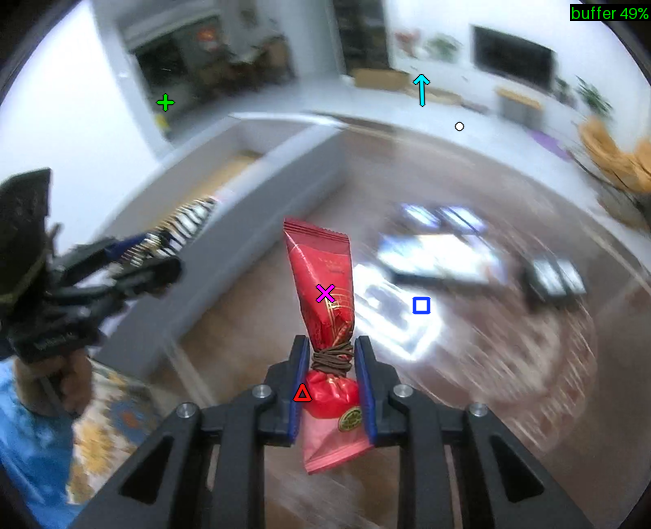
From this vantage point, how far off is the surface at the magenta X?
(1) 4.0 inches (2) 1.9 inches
(1) 4.0 inches
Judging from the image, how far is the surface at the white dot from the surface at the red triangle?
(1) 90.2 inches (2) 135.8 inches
(1) 90.2 inches
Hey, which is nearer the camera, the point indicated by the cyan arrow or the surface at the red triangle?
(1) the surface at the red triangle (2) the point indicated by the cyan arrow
(1) the surface at the red triangle
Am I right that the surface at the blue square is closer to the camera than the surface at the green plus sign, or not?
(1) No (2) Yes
(2) Yes
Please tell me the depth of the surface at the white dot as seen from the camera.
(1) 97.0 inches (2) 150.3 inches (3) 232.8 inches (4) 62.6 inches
(4) 62.6 inches
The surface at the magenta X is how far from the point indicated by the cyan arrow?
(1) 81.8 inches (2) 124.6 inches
(2) 124.6 inches
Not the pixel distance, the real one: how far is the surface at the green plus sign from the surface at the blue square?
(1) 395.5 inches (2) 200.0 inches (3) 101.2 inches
(2) 200.0 inches
